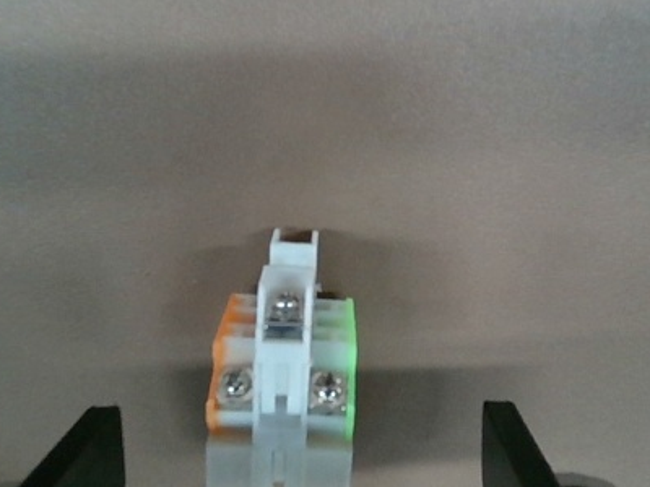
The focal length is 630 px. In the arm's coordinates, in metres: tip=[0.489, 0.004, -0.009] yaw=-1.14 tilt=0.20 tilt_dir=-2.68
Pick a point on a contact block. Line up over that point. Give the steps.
Contact block: at (283, 403)
Where the gripper would land: (305, 420)
Gap right in the picture ≈ -0.001 m
Gap up in the picture ≈ 0.028 m
Picture right, in the arm's axes = (cos(yaw), sin(yaw)) = (cos(-1.14), sin(-1.14)) = (0.418, -0.909)
Picture up, in the arm's axes = (-sin(yaw), cos(yaw)) = (0.909, 0.418)
Move = gap right × picture right + gap up × picture up = -0.001 × (0.418, -0.909) + 0.028 × (0.909, 0.418) = (0.025, 0.013) m
Goal = tip + move = (0.489, 0.004) + (0.025, 0.013) = (0.514, 0.017) m
Length of the move = √(0.025² + 0.013²) = 0.028 m
Lined up already (within 0.02 m)? 0.028 ≥ 0.02, so no
